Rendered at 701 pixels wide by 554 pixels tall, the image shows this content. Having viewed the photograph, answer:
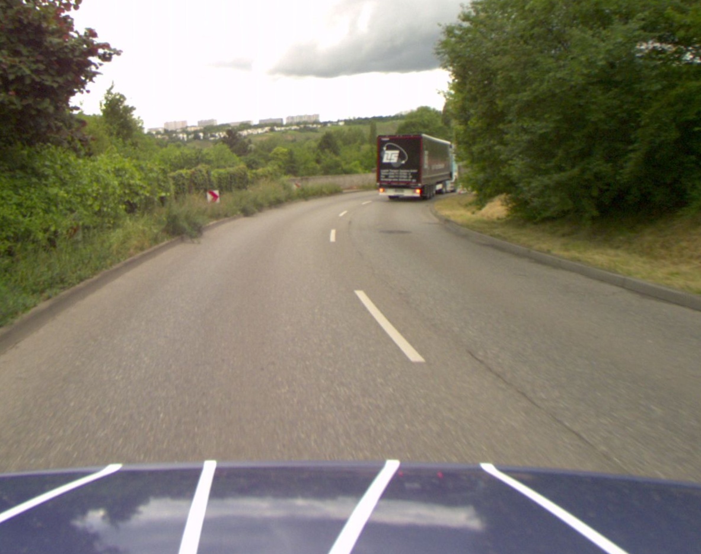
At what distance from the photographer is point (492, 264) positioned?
11.6 metres

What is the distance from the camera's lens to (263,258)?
1156 cm

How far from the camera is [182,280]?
877cm

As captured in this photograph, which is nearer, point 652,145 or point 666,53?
point 652,145

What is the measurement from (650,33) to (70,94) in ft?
35.3

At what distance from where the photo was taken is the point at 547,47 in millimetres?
12279

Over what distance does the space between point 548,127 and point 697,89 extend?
88.1 inches

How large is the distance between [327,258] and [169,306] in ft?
17.1

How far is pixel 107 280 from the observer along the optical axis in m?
7.92

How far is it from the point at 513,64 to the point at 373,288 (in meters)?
5.62

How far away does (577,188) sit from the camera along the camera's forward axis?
11440mm

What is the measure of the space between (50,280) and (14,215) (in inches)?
47.4

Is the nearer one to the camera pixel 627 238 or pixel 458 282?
pixel 458 282

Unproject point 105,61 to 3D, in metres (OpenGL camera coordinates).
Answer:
(-3.74, 3.27, -7.32)

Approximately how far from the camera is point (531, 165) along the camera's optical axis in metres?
11.9

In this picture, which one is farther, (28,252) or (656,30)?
(656,30)

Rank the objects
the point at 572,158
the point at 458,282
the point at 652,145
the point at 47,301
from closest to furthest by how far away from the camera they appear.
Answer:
the point at 47,301, the point at 458,282, the point at 652,145, the point at 572,158

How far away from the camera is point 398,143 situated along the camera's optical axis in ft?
103

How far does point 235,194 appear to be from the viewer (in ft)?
80.8

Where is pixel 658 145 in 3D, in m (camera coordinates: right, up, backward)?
(5.01, 2.35, -10.66)

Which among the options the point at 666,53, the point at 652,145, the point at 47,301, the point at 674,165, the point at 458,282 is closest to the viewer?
the point at 47,301

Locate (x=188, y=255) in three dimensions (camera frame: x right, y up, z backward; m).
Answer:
(-3.61, 0.42, -11.54)

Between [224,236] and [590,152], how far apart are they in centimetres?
908
